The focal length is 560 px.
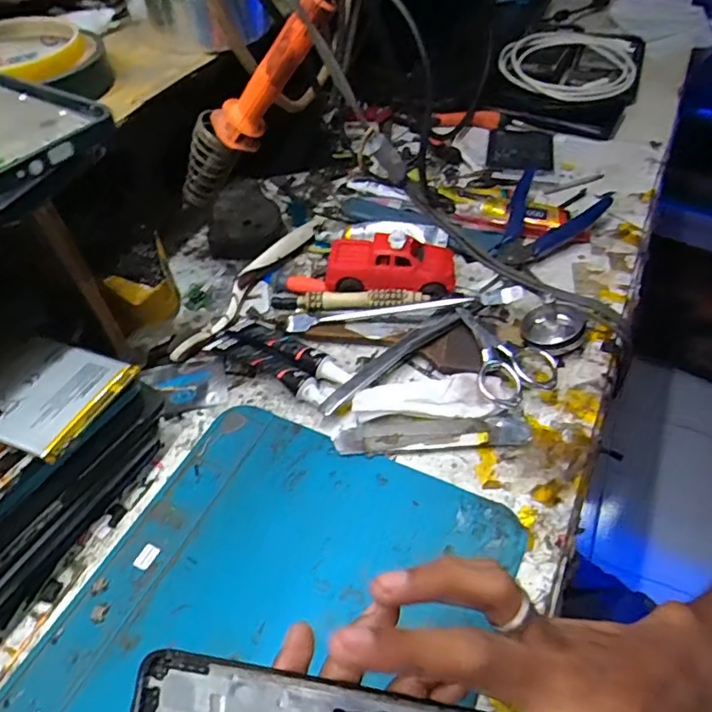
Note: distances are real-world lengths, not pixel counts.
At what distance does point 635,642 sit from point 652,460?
3.828 feet

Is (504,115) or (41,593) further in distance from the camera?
(504,115)

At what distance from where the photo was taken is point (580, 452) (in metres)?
0.326

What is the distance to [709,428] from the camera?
4.175 ft

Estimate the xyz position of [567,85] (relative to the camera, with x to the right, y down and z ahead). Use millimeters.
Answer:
(223, -285, 589)

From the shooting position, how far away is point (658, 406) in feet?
4.320

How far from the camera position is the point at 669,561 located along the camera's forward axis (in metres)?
1.117

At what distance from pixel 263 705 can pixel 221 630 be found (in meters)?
0.110

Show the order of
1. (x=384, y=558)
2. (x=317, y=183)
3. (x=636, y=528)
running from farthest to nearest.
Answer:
1. (x=636, y=528)
2. (x=317, y=183)
3. (x=384, y=558)

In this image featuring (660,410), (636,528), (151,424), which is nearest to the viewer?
(151,424)

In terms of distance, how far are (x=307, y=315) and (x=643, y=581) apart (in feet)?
3.392

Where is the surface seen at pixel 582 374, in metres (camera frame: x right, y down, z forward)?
(0.148, 0.012, 0.366)

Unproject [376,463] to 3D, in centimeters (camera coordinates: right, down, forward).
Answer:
(1.2, 6.3, 33.0)

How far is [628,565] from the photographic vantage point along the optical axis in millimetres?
1131

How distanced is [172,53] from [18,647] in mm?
388

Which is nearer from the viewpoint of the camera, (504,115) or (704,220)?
(504,115)

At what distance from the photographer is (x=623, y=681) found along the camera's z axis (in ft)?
0.665

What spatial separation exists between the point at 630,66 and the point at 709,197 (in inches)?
21.23

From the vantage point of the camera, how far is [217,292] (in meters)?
0.433

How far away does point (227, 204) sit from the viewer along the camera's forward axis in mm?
487

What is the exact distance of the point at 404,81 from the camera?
1.871 feet

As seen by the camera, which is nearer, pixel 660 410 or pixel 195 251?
pixel 195 251

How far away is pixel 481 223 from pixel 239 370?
23.4cm
